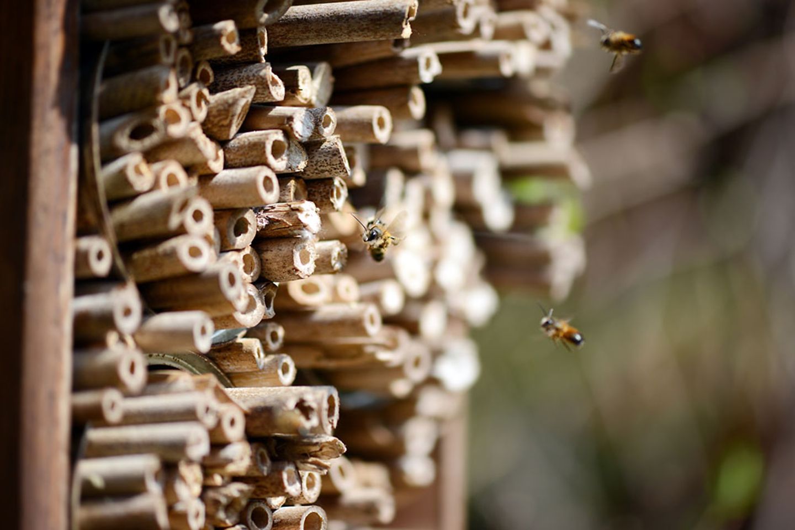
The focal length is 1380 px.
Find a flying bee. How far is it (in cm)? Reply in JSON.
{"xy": [617, 43], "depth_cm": 36.6}
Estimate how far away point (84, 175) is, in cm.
24.1
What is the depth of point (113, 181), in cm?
24.6
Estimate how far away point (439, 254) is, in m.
0.358
